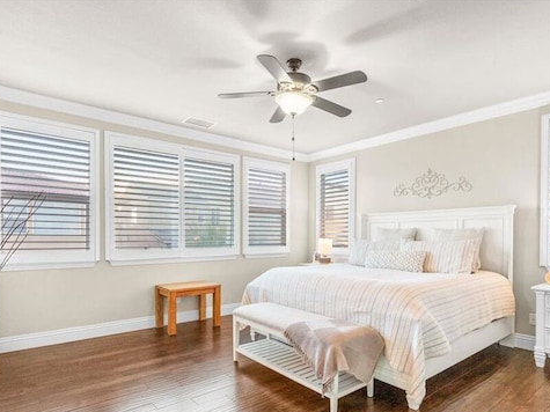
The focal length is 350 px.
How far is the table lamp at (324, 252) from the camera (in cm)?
532.4
